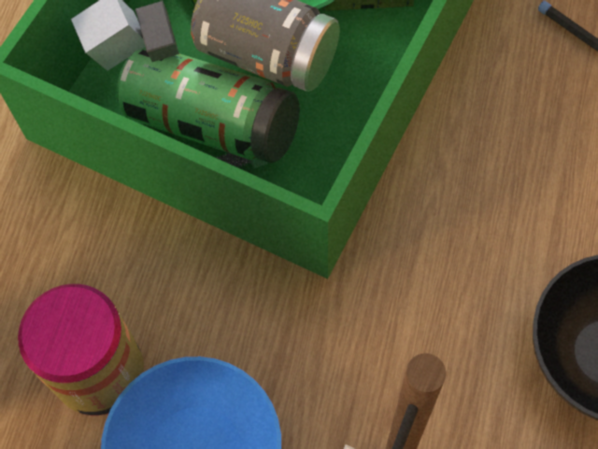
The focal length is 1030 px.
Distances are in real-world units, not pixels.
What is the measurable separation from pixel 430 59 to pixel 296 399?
306mm

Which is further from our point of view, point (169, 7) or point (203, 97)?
point (169, 7)

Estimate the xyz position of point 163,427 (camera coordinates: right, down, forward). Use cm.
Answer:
(-10.7, 15.9, 81.3)

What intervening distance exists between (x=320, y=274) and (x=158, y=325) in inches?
5.51

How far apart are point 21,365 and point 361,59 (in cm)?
40.1

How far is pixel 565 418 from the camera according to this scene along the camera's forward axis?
0.812 metres

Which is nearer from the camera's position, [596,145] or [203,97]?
[203,97]

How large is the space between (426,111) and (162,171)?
250 mm

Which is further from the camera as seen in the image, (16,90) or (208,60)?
(208,60)

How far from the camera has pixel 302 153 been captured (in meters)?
0.907

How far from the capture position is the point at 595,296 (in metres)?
0.840

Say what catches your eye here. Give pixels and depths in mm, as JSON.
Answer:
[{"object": "block", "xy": [157, 31], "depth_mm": 842}]

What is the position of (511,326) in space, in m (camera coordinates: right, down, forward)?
(0.173, 0.083, 0.843)

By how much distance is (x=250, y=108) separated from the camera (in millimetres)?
821

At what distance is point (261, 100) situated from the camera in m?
0.826

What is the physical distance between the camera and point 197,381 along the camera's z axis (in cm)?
81.3

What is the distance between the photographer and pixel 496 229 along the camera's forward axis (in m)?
0.877

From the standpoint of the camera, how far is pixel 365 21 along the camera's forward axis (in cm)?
95.9
